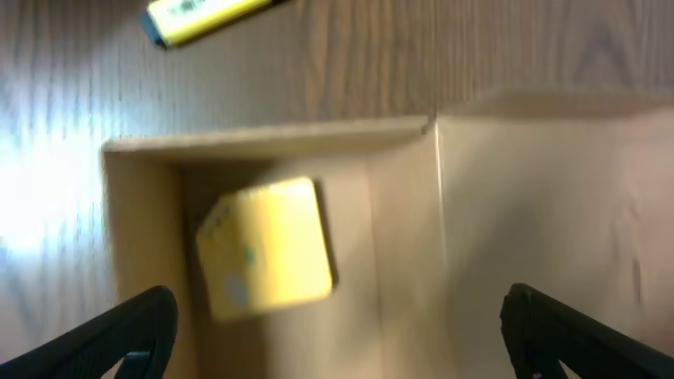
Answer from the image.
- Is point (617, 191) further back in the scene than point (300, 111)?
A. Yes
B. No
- B. No
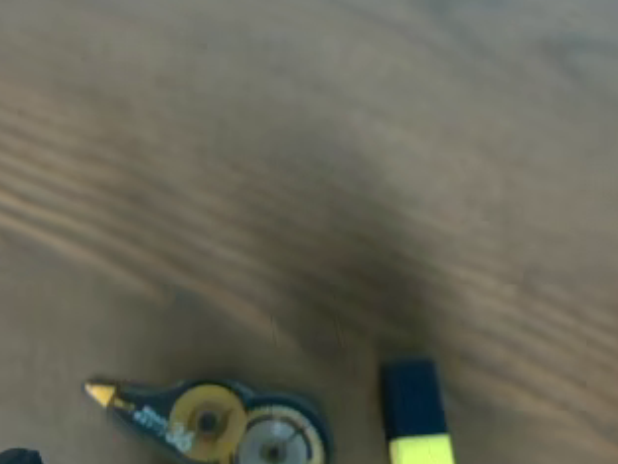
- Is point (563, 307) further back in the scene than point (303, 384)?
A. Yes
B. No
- A. Yes
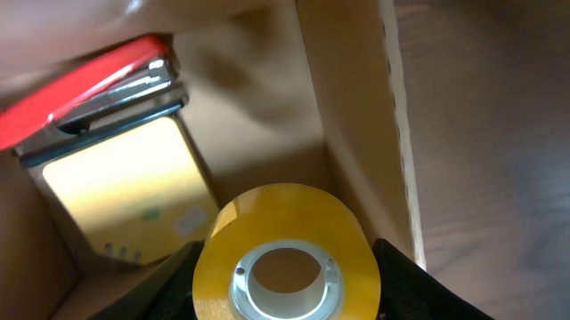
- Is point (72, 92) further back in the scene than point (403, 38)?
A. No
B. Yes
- A. No
